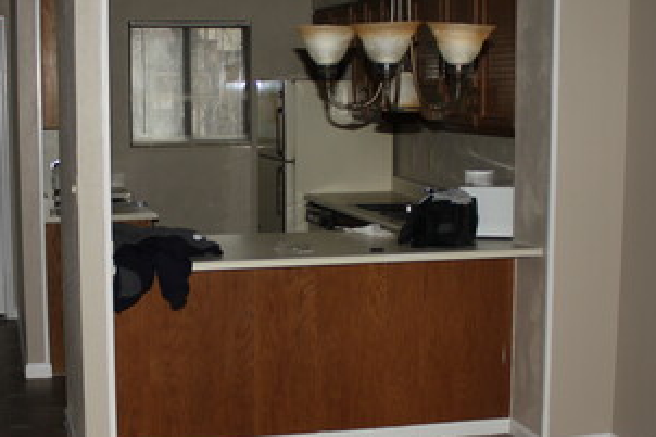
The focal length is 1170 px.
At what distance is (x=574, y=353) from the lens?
514 centimetres

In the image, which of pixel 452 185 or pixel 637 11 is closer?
pixel 637 11

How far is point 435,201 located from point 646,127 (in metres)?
0.96

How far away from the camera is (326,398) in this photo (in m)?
5.21

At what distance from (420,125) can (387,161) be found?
0.62 metres

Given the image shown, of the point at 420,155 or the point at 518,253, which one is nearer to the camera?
the point at 518,253

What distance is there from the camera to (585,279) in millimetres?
5127

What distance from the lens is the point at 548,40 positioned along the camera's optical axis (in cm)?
497

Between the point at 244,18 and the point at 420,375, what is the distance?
355 cm

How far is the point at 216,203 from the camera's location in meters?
8.16

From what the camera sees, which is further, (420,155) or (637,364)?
(420,155)

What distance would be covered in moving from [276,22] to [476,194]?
307 centimetres

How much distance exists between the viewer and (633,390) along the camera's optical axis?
5.06 meters

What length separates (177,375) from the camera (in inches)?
197

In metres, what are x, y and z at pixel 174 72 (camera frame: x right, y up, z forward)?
(-1.05, 1.00, 8.02)

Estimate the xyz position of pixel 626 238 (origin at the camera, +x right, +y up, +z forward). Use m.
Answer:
(1.26, -0.09, 5.10)

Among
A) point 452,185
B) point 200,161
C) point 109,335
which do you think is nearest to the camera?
point 109,335

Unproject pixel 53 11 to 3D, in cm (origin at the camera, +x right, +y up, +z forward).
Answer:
(-146, 110, 618)

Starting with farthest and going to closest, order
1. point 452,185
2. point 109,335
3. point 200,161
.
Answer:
point 200,161, point 452,185, point 109,335

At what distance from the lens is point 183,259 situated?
488 centimetres

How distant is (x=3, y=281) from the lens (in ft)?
26.2

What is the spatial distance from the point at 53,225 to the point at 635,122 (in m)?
3.08

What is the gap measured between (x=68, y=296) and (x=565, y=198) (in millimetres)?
2189
